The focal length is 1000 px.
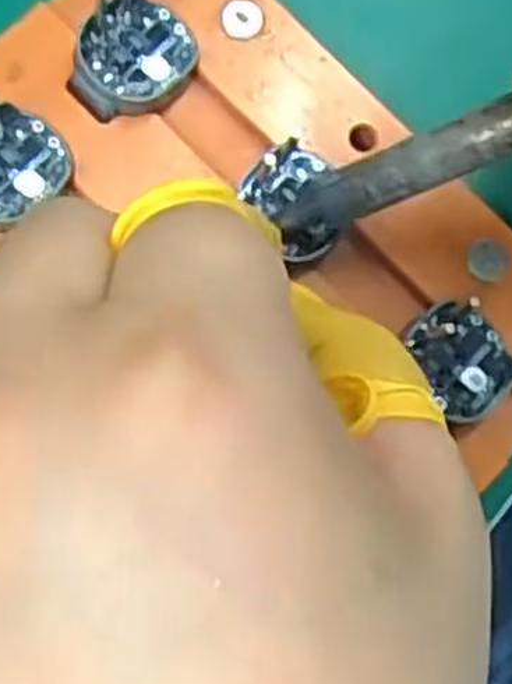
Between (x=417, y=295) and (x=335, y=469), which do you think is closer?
(x=335, y=469)

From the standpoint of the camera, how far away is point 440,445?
0.505 feet

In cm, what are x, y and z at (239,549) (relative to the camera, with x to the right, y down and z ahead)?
(-0.2, 2.3, 11.3)

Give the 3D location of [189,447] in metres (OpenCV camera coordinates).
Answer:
(-0.008, 0.012, 0.114)

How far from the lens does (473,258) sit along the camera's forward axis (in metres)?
0.241

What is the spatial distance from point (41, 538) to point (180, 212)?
2.15 inches

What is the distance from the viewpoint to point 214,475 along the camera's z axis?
11.4 cm

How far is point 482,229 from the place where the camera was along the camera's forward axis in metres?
0.240

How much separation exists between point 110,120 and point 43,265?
0.102 metres

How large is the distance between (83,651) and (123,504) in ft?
0.055

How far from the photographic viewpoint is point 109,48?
230mm

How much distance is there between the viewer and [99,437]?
0.113 metres

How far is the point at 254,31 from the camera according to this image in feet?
0.788

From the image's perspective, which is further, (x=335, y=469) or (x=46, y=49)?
(x=46, y=49)

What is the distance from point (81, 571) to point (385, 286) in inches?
5.64

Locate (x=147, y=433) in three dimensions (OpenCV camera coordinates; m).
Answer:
(-0.013, 0.010, 0.113)

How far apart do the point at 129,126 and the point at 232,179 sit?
2.7 centimetres

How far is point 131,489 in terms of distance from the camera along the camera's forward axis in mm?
112

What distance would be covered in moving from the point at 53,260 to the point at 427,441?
62 millimetres

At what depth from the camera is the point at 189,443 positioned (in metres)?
0.114
